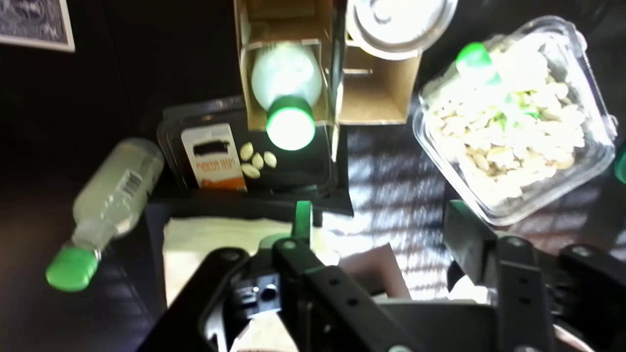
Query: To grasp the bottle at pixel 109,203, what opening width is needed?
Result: 4.8 centimeters
